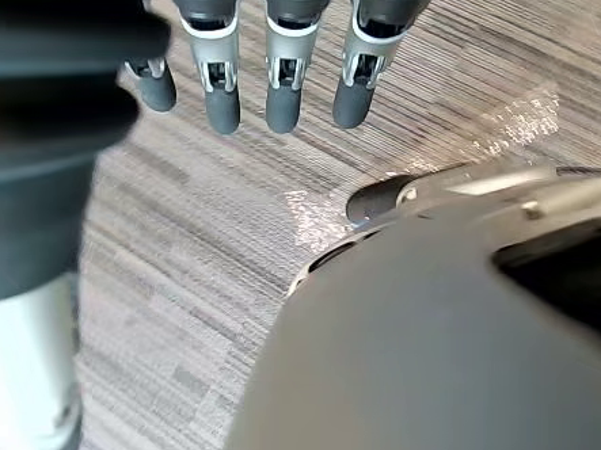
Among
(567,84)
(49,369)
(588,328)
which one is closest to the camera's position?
(49,369)

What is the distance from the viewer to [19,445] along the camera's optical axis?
111 mm

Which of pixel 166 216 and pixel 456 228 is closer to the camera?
pixel 456 228

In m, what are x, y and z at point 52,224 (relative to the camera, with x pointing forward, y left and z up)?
(0.066, 0.043, 0.000)

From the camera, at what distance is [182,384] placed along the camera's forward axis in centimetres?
66.4

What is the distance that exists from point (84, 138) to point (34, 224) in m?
0.02

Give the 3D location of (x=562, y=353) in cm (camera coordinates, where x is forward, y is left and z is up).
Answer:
(13.0, -7.6, -3.8)

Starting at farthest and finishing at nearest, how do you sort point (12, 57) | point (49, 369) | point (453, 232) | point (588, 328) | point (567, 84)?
point (567, 84)
point (453, 232)
point (588, 328)
point (49, 369)
point (12, 57)

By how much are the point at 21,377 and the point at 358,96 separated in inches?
5.41

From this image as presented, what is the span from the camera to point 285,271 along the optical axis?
63.9cm

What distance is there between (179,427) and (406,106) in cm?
61.9

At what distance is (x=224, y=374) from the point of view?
2.152ft

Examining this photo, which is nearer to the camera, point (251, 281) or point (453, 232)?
point (453, 232)

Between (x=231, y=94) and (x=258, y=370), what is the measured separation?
0.11 meters

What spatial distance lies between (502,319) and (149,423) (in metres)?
0.70

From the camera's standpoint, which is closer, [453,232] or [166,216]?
[453,232]

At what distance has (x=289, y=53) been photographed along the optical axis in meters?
0.14

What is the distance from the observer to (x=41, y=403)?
0.10 metres

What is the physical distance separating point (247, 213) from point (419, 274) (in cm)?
47.3

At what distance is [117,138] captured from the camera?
6.5 centimetres

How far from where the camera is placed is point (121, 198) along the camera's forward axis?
651mm

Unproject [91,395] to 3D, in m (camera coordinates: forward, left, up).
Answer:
(0.688, 0.368, -0.301)

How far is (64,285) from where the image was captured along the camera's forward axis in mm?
85
